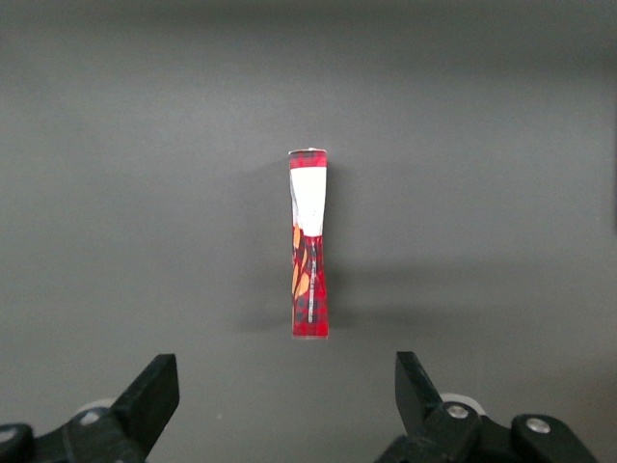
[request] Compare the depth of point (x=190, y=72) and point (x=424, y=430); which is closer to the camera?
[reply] Looks like point (x=424, y=430).
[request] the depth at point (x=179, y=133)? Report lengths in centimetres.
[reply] Somewhere near 49 cm.
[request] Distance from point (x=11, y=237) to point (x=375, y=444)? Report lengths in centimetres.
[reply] approx 59 cm
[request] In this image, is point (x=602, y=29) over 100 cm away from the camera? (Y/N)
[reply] N
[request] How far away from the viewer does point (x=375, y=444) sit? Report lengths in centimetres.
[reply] 55 cm or so.
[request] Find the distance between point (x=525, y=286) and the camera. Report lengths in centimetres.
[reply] 52 cm or so.
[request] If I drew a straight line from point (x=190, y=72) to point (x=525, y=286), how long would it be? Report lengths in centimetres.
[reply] It comes to 54 cm.
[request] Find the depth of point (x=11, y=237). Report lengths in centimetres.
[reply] The camera is 51 cm from point (x=11, y=237).
